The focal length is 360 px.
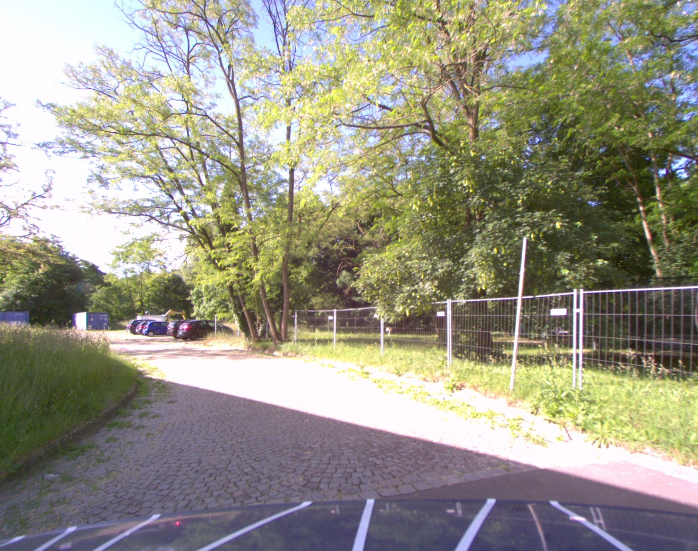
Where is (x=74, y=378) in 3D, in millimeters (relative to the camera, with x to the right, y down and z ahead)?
(-4783, 1838, 6426)

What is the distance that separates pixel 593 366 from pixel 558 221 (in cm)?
532

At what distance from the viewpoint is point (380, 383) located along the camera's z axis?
9.04 meters

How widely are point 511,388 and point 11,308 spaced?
7288cm

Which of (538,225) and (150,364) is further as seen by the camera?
(150,364)

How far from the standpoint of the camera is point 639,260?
64.0 feet

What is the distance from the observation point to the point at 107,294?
66.1 m

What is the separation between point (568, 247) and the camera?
7744 millimetres

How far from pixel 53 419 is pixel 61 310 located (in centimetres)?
7177

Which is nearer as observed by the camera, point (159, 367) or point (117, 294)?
point (159, 367)

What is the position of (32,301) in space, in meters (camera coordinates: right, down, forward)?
(-47.29, 4.35, 57.07)

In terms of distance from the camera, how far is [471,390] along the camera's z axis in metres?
6.94

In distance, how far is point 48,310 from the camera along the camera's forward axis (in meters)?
58.8

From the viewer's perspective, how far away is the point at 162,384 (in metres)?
9.79

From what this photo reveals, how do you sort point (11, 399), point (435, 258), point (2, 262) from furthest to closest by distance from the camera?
point (2, 262) > point (435, 258) > point (11, 399)

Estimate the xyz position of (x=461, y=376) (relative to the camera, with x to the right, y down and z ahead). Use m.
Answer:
(2.64, 2.34, 7.89)

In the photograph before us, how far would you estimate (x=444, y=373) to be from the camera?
8.54 meters

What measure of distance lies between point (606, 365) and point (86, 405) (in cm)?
1334

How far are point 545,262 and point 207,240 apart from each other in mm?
18435

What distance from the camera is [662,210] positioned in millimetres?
14224

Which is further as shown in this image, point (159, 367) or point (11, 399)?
point (159, 367)

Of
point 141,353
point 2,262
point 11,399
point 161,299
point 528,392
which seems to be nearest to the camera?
point 11,399

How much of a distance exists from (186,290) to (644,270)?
69986 millimetres
